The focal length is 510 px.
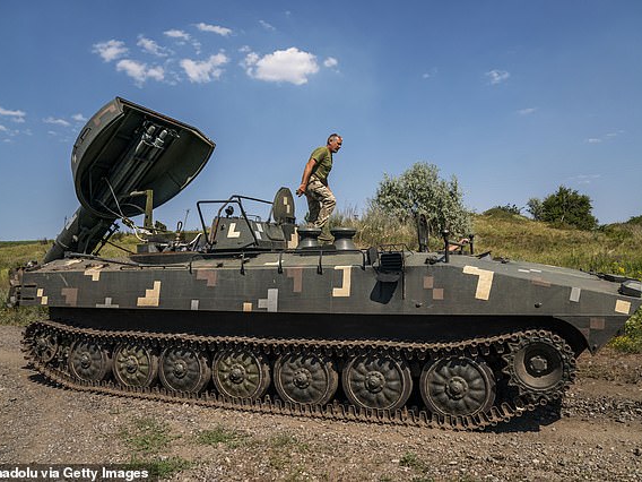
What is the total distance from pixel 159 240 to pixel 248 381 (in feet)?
11.1

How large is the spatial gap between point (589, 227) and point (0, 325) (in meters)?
43.2

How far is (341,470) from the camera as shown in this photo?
5550mm

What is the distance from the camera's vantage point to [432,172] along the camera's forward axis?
32.0m

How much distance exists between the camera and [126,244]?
30130 mm

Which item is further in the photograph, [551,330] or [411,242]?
[411,242]

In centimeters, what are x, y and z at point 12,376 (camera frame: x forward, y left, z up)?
(1029, 618, -271)

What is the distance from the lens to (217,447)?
246 inches

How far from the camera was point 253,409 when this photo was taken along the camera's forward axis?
7.79 m

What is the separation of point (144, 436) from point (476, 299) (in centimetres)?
467

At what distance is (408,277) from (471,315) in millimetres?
955

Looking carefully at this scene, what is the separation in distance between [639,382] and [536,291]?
379cm

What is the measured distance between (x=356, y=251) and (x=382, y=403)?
220 centimetres

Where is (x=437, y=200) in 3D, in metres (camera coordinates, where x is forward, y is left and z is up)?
(30.14, -6.90, 2.36)

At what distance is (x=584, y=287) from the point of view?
6.48 meters

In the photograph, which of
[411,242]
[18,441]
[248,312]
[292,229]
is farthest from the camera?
[411,242]

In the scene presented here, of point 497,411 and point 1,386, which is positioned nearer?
point 497,411

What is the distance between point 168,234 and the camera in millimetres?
10068

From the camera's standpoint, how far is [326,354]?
24.8ft

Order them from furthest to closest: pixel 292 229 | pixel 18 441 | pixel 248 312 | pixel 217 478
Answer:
pixel 292 229 > pixel 248 312 > pixel 18 441 > pixel 217 478

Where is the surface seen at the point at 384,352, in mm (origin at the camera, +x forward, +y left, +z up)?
(7222, -902, -1572)

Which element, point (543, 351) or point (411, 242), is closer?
point (543, 351)

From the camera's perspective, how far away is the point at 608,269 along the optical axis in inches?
549
